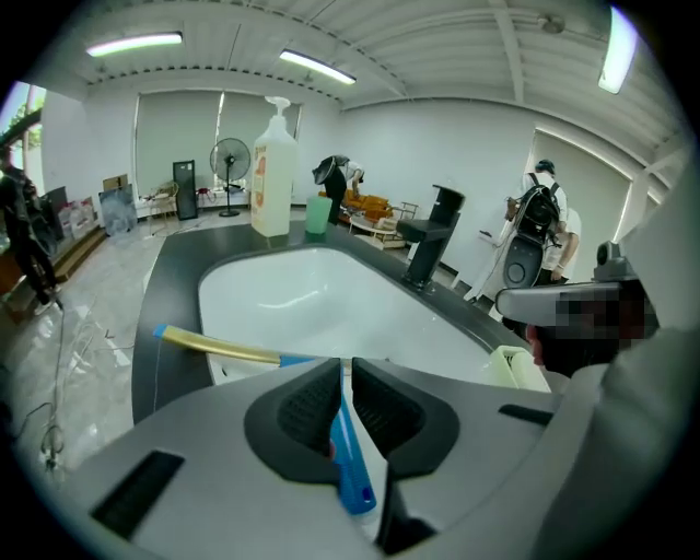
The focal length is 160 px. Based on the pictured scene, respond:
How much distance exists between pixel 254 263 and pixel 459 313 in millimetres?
404

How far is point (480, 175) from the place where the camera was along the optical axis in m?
1.93

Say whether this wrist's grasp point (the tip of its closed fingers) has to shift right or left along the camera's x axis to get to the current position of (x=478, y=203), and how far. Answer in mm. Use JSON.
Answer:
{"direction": "right", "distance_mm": 2019}

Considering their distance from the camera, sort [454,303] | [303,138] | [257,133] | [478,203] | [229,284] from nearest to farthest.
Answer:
1. [229,284]
2. [454,303]
3. [478,203]
4. [257,133]
5. [303,138]

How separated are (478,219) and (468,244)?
0.43m

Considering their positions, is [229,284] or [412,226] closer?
[412,226]

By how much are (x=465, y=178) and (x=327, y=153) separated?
3570 mm

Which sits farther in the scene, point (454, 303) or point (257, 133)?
point (257, 133)

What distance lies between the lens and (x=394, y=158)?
288.6cm

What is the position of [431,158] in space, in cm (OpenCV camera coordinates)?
(146.3, -210.8, 238.8)

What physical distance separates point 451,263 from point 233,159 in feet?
14.87

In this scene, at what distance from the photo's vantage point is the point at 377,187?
11.048ft

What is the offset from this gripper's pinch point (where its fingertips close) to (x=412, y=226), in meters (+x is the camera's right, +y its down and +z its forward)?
(0.070, -0.115, 0.081)

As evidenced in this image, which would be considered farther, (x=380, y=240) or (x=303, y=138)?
(x=303, y=138)

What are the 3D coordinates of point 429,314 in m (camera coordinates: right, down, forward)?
(0.139, 0.065, 0.266)

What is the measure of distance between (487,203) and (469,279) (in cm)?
124.1

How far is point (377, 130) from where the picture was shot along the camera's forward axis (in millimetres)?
2926

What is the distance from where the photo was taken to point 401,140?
264.5cm

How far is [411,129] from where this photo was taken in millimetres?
2429

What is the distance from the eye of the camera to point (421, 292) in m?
0.30

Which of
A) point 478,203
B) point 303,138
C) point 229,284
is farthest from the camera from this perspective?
point 303,138

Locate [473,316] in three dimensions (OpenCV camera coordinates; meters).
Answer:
(0.237, 0.076, 0.269)

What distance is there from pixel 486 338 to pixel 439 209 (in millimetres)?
234

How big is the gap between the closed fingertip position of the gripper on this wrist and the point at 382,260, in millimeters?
300

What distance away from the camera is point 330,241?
1.392ft

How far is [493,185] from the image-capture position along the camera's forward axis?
1.83 meters

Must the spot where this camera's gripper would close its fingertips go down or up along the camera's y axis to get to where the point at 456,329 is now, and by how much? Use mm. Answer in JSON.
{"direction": "down", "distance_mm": 36}
